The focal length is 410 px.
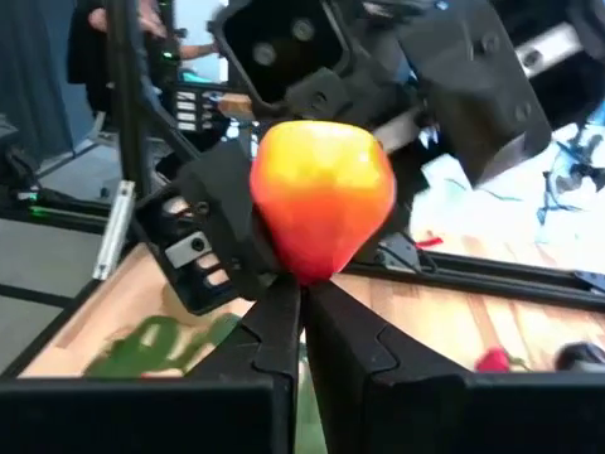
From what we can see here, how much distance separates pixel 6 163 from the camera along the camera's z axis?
636 millimetres

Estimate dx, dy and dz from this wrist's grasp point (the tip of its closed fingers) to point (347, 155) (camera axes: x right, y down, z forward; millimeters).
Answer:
(8, -34, -15)

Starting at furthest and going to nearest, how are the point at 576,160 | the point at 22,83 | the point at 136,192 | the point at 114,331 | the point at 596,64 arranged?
the point at 576,160, the point at 22,83, the point at 136,192, the point at 114,331, the point at 596,64

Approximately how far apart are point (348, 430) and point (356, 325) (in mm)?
17

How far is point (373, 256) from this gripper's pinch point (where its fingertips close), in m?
0.545

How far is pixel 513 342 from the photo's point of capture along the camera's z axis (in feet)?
1.796

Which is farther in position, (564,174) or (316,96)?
(564,174)

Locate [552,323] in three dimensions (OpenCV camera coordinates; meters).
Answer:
(0.341, 0.132, 0.587)

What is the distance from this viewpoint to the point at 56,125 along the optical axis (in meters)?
3.258

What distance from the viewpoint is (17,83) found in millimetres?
2831

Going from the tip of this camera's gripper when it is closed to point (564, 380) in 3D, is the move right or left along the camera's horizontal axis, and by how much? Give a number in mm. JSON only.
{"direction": "right", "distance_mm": 21}

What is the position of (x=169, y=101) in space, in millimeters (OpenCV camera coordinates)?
(-597, -563, 1802)

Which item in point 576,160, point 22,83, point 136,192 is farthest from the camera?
point 576,160

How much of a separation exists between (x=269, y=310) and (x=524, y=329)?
0.587m

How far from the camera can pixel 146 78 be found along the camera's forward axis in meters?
0.566

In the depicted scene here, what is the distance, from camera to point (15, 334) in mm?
1622

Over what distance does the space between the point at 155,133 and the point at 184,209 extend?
512mm

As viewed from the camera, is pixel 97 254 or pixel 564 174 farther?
pixel 564 174

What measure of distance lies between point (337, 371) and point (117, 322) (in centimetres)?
49.4

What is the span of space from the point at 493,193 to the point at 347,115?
11.002 ft

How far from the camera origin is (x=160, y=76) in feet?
5.943

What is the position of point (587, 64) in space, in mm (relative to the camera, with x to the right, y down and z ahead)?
(101, -57, 152)

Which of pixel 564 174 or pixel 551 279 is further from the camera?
pixel 564 174

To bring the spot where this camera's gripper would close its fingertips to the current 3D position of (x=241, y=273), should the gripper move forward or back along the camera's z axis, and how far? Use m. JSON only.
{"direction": "forward", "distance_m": 0.048}

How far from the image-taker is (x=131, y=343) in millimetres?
204

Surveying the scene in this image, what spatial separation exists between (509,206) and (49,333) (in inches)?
123.82

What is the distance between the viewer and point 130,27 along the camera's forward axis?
20.32 inches
